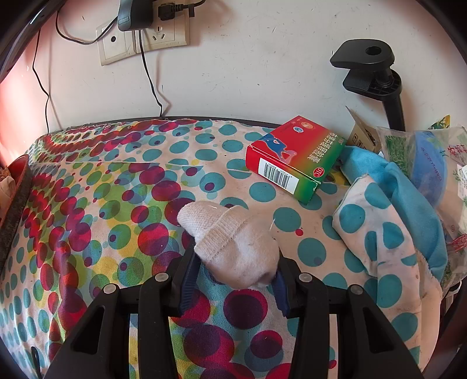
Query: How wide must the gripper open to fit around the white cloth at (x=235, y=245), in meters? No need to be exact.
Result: 0.04 m
